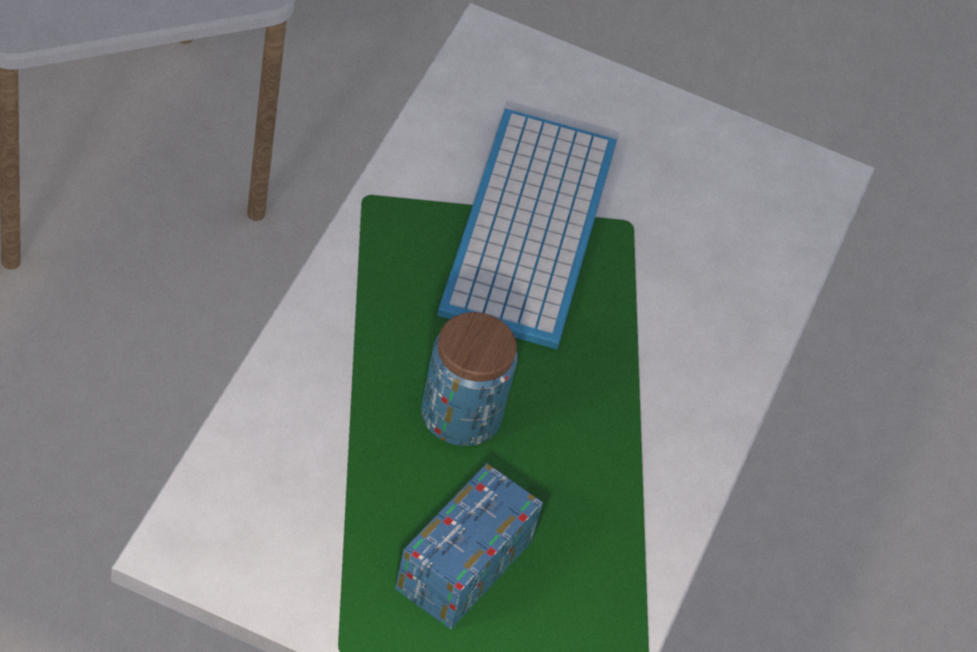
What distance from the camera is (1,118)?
11.100 ft

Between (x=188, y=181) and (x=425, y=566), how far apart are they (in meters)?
1.609

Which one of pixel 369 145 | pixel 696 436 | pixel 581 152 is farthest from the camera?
pixel 369 145

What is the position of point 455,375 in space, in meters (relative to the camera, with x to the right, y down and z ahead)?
(-0.032, 0.048, 2.393)

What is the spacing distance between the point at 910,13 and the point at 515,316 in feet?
6.231

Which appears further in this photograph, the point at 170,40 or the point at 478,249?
the point at 170,40

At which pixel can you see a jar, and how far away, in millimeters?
[469,379], 2386 millimeters

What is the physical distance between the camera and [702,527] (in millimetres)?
2460

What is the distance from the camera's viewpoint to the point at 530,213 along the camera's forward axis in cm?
265.3

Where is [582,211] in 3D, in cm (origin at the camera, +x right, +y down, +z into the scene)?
(10.2, -12.3, 266.6)

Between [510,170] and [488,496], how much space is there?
47.2 centimetres

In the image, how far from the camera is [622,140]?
276.2 centimetres

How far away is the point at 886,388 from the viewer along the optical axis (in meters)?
3.742

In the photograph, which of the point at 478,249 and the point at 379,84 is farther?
the point at 379,84

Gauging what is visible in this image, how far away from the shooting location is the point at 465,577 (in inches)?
90.46

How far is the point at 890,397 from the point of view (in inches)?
146.94

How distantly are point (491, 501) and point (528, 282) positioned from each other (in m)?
0.327

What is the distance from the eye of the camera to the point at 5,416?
11.432 feet
